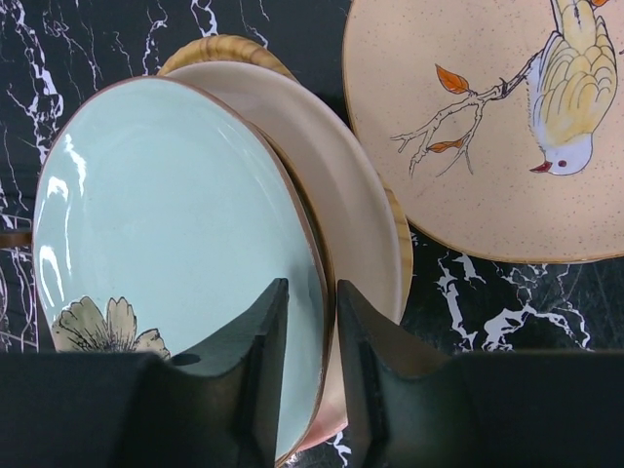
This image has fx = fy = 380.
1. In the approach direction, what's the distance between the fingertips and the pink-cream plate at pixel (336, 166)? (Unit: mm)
43 millimeters
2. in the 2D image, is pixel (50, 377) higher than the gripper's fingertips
No
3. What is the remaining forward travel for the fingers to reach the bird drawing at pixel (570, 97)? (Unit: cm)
9.0 centimeters
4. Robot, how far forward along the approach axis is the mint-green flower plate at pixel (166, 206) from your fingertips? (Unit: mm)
47 millimeters
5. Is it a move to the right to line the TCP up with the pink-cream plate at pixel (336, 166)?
Yes
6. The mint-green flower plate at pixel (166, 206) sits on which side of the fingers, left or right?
Left
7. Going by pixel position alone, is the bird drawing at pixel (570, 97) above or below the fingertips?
Above
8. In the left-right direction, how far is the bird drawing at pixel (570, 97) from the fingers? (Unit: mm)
Right by 127 millimeters
